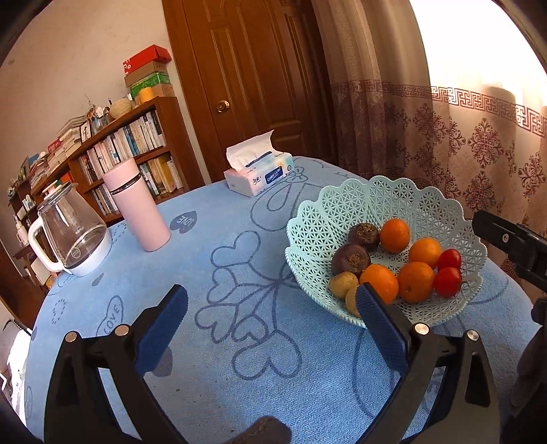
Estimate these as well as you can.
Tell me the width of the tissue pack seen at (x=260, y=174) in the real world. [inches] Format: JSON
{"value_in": 5.8}
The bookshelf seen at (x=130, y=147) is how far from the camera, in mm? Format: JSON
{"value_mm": 940}
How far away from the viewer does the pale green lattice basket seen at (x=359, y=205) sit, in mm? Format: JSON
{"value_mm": 269}
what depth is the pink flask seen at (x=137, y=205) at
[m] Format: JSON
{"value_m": 0.292}
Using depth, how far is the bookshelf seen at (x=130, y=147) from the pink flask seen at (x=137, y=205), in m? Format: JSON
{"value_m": 0.964}
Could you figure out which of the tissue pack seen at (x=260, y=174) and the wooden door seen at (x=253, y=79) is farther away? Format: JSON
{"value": "wooden door"}
